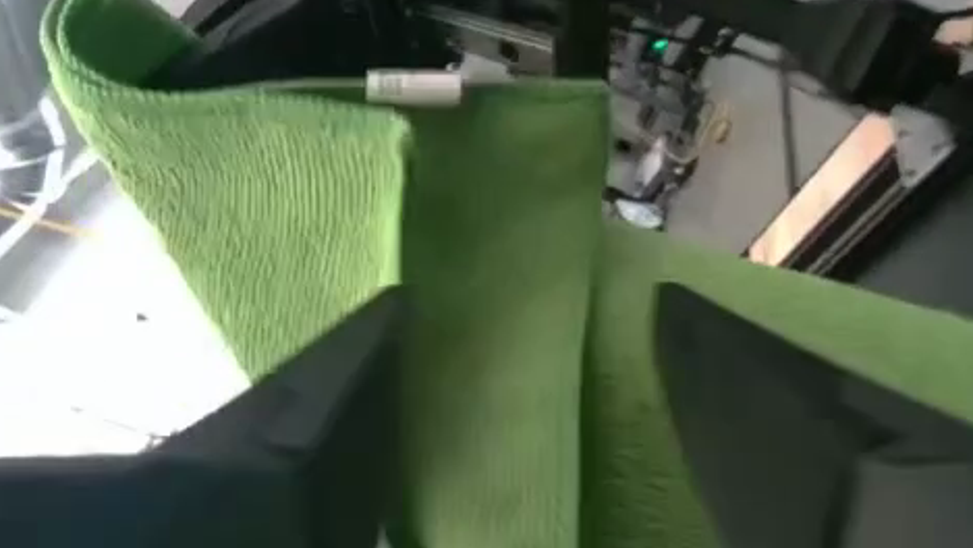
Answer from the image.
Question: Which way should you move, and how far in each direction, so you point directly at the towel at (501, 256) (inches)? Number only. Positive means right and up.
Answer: -0.2, 0.1

